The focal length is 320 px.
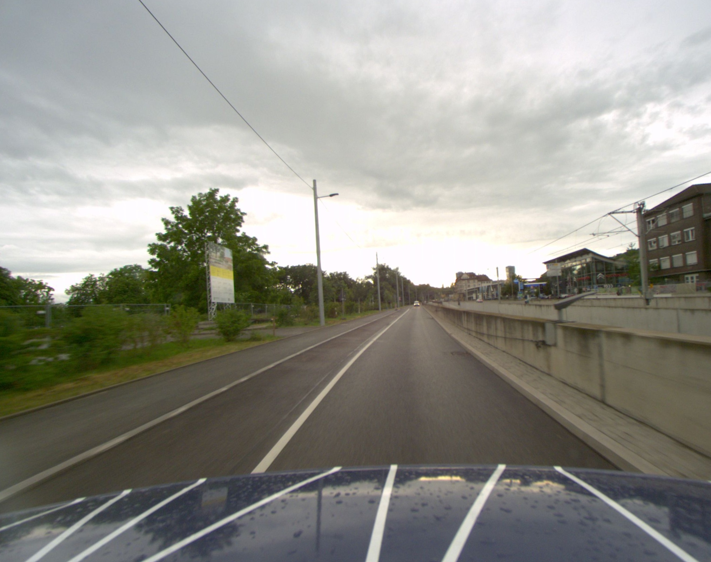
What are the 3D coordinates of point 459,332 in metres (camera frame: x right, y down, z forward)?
(4.84, 2.39, 14.05)

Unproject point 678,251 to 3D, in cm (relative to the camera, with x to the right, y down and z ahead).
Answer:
(5442, -502, 4764)

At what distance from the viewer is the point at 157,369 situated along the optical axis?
30.4 feet

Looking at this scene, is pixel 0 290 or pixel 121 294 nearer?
pixel 0 290

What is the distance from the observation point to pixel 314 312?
31079 mm

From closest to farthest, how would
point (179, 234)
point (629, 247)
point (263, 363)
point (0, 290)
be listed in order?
point (263, 363), point (179, 234), point (0, 290), point (629, 247)

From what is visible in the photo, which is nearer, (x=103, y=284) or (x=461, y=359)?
(x=461, y=359)

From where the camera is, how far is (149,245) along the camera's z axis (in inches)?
1486

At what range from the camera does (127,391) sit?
701 centimetres

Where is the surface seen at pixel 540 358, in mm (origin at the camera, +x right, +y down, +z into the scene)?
(3463, 1436, 5462)

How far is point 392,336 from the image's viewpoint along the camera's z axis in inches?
603

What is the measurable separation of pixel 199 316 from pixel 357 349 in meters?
6.25

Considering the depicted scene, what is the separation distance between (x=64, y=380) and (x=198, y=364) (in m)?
2.70

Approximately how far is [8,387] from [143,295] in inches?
3235

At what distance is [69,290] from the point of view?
80572mm

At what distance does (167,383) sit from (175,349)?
6393 millimetres

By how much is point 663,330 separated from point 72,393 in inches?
824

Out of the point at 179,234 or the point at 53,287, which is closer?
the point at 179,234

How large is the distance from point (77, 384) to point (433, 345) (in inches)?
387

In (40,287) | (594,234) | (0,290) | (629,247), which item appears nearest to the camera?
(594,234)

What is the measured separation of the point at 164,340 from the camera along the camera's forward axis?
12.3 metres

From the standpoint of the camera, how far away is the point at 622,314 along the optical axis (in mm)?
15971

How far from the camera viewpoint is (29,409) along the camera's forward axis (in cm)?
620
